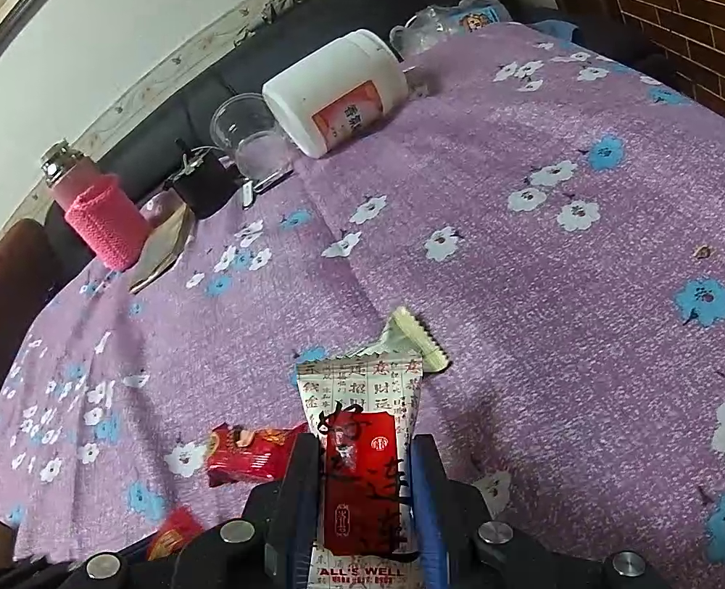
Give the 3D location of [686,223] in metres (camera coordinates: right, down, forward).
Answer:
(0.137, -0.033, 0.151)

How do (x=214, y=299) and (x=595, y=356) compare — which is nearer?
(x=595, y=356)

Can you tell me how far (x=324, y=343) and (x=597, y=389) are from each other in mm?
133

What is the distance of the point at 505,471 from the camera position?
13.3 cm

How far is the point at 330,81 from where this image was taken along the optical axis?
1.108 feet

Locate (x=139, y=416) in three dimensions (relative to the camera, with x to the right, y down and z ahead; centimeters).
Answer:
(-14.3, 7.6, 25.2)

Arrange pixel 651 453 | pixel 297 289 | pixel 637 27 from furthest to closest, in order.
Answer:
pixel 637 27, pixel 297 289, pixel 651 453

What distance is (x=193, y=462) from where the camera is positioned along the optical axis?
8.36 inches

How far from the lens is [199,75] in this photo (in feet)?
4.285

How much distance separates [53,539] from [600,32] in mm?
1214

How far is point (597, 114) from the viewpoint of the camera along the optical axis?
0.740 feet

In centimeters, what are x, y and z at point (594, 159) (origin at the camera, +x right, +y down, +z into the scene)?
(12.0, -7.3, 20.3)

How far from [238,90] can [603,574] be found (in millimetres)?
1415

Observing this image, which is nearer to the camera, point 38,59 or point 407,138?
point 407,138

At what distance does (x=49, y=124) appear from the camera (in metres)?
1.372

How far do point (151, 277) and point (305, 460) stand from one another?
0.382 meters

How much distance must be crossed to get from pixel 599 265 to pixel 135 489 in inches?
10.58

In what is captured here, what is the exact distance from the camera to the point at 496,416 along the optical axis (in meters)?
0.148

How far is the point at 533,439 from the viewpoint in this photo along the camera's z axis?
0.136 m

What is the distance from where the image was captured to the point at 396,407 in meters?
0.123

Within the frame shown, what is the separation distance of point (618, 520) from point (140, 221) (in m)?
0.558

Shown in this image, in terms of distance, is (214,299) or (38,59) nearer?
(214,299)

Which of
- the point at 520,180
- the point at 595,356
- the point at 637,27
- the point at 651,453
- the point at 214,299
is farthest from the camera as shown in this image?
the point at 637,27
